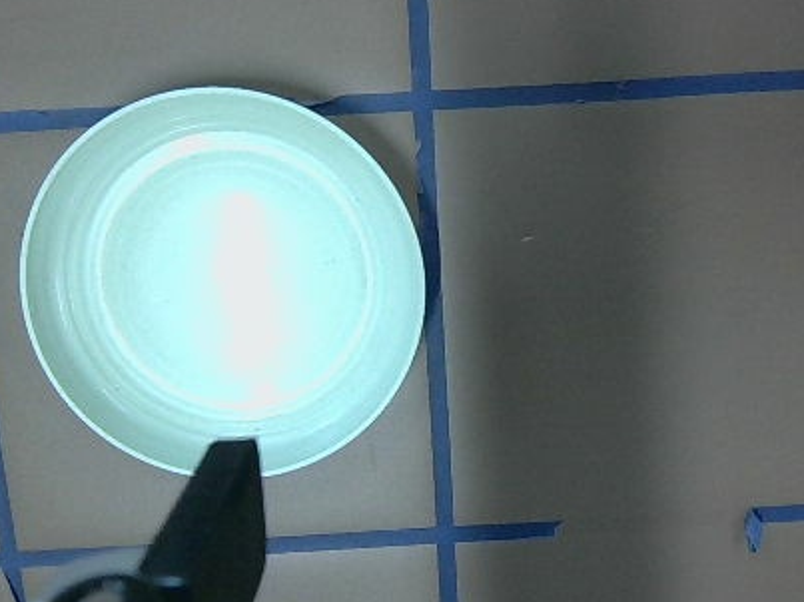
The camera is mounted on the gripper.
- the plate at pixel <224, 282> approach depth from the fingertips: 31.1 cm
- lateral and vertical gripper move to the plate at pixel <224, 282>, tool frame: 14.5 cm left, 5.0 cm down
